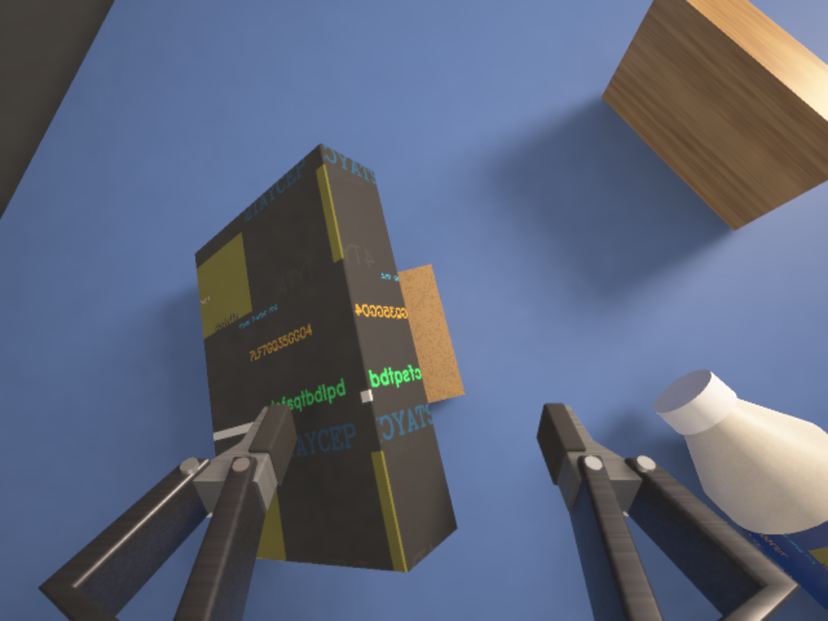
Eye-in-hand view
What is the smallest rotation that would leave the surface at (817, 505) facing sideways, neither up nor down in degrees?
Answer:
72
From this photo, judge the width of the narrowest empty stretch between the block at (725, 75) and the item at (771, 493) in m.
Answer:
0.094
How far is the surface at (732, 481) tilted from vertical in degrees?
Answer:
27
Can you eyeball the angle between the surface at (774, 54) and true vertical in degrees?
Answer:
90
